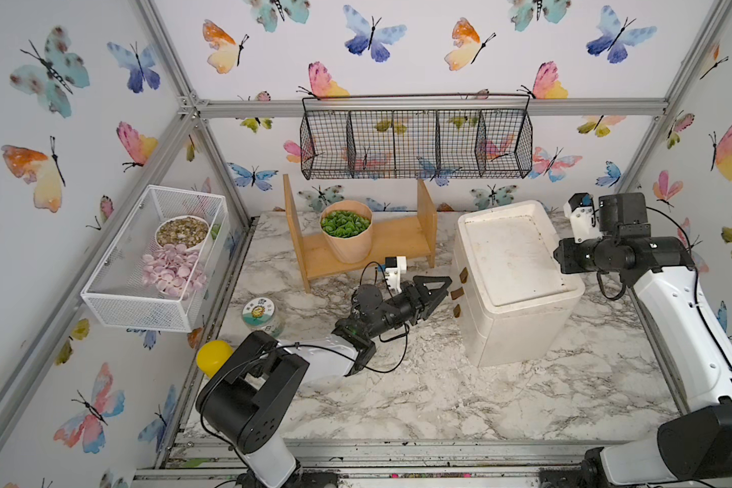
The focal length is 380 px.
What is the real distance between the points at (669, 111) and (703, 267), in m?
0.40
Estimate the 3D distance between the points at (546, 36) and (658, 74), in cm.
31.1
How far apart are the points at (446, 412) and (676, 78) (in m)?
0.95
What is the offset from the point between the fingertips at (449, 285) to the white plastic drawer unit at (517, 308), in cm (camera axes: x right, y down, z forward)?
12.4, 3.7, -7.4
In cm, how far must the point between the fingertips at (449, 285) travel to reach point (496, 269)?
10.7
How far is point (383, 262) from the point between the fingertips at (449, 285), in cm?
14.7
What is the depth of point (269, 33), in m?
0.84
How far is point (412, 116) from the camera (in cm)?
95.4
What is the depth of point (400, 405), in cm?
86.4
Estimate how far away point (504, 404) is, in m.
0.87
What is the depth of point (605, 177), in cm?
114.7
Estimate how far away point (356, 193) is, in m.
1.22
